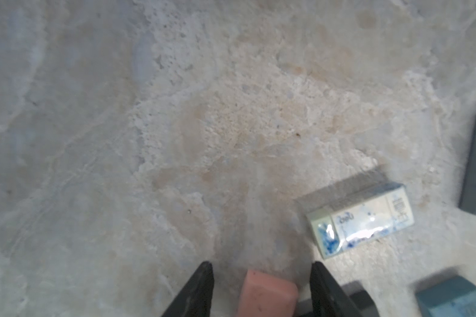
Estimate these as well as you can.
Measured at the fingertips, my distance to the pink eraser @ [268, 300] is 12 mm.
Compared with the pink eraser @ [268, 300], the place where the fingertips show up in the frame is higher.
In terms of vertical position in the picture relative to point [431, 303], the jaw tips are further up.
